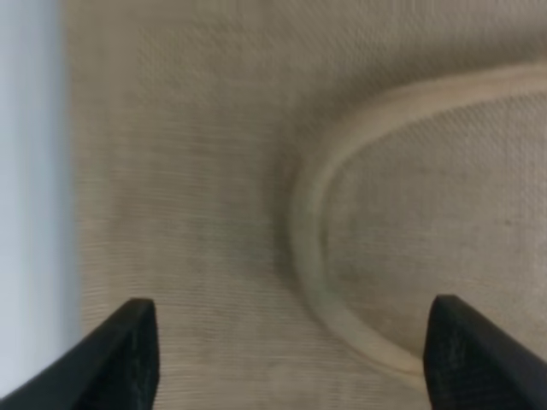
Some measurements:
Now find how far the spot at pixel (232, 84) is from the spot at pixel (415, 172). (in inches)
2.5 inches

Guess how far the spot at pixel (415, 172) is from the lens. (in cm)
16.7 centimeters

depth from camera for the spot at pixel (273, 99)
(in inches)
6.5 inches

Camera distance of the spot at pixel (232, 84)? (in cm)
16.3 centimeters

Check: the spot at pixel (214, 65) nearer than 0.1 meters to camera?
no

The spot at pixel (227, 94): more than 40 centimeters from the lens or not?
no

